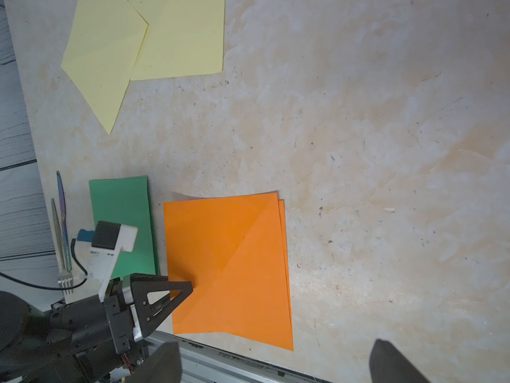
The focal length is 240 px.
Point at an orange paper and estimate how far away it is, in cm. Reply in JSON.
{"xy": [225, 236], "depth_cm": 35.0}
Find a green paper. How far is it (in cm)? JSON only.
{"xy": [120, 197], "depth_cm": 45.3}
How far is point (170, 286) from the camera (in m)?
0.34
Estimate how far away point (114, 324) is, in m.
0.28
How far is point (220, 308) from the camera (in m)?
0.37
